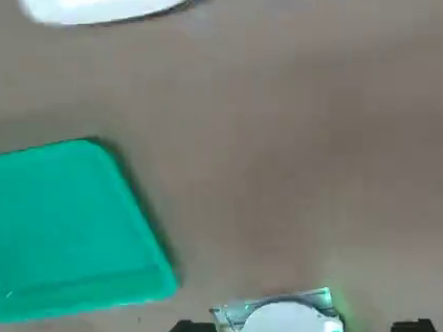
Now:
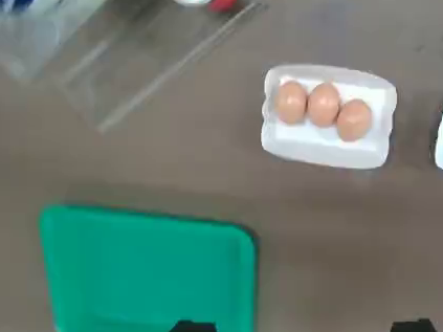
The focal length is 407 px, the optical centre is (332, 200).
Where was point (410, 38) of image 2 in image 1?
out of view
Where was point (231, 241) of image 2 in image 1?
[90, 160]
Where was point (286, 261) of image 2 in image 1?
[164, 163]
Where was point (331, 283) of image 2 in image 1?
[227, 173]
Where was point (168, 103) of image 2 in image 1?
out of view
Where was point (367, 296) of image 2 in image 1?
[275, 176]
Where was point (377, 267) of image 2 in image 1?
[270, 136]
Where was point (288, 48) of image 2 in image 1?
out of view
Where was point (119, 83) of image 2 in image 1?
out of view
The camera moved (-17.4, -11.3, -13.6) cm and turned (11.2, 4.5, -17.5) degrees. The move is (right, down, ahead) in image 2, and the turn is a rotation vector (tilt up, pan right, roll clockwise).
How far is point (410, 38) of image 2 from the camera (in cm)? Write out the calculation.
Same point in image 1: out of view, so can't triangulate
Depth by eye ~ 52.3 cm
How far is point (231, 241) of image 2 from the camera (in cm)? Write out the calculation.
Same point in image 1: (90, 160)
Lens distortion: small
Without the rotation = (90, 160) rotated by (-11.2, -4.5, 17.5) degrees = (62, 160)
Shift in x = 62 - 231 = -169 px
Pixels from centre = 62 - 332 = -270 px
Depth = (focal length * move right - pixels from centre * move ahead) / shift = (407 * (-17.4) - (-270) * (-13.6)) / (-169) = (-7081.8 - 3672) / (-169) = -10753.8 / (-169) = 63.6 cm
